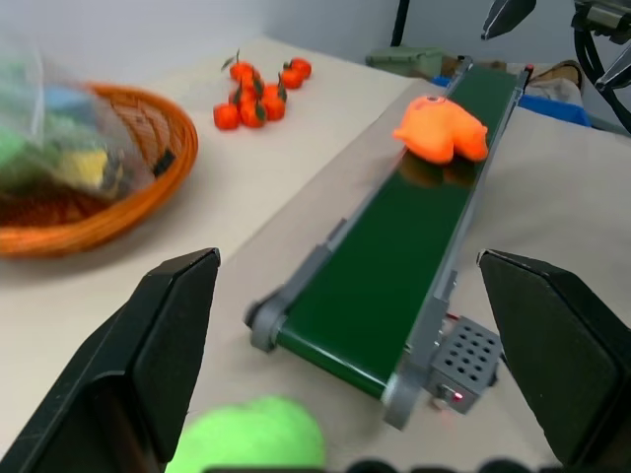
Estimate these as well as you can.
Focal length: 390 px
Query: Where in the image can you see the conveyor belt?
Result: <394, 272>
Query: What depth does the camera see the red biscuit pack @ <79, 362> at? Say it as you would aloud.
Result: No red biscuit pack in view.
